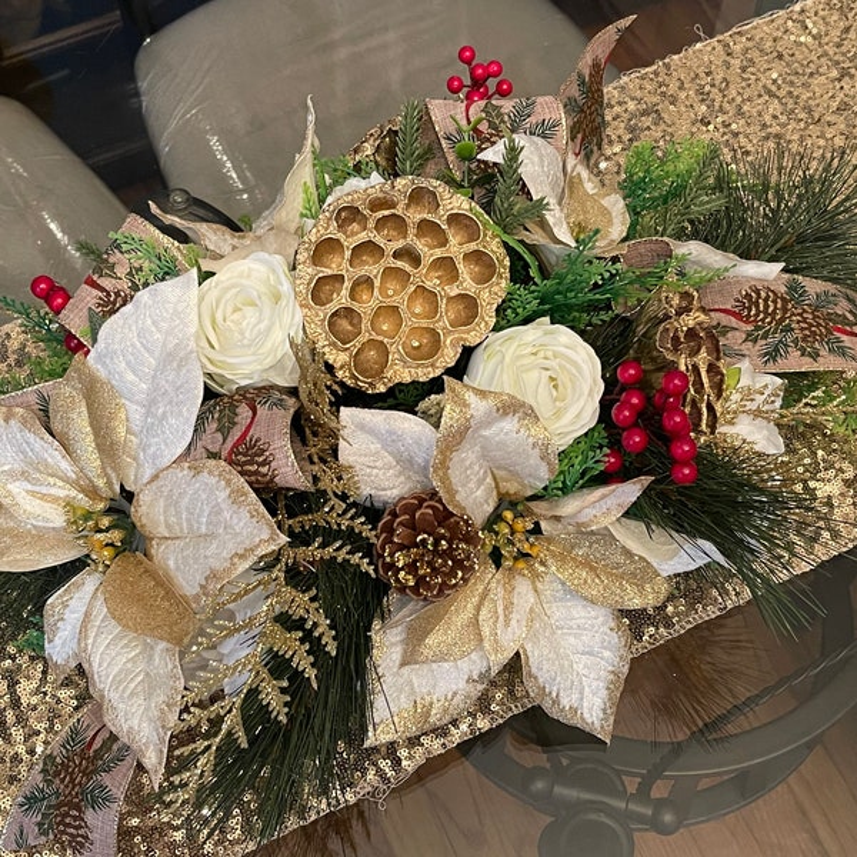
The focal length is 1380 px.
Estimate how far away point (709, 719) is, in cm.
82.0
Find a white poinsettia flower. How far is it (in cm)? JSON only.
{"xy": [514, 592], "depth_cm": 68.7}
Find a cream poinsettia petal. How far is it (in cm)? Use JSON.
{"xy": [154, 374], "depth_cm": 65.4}
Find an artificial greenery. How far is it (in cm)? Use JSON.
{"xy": [293, 684], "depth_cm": 67.7}
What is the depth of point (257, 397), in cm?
66.2
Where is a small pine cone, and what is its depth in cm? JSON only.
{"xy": [426, 547], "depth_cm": 64.8}
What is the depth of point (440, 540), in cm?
64.9
